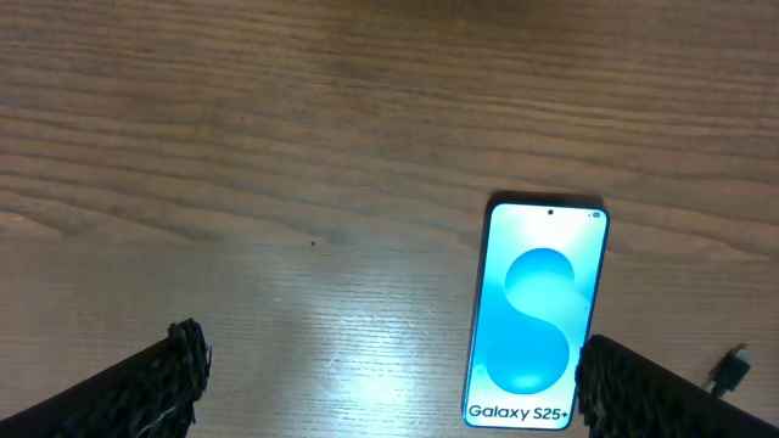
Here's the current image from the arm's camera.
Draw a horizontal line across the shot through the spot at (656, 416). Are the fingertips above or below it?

Above.

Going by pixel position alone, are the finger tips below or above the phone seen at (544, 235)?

Below.

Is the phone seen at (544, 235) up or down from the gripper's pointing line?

down

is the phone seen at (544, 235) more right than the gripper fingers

Yes.

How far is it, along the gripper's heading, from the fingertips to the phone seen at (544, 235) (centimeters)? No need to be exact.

14

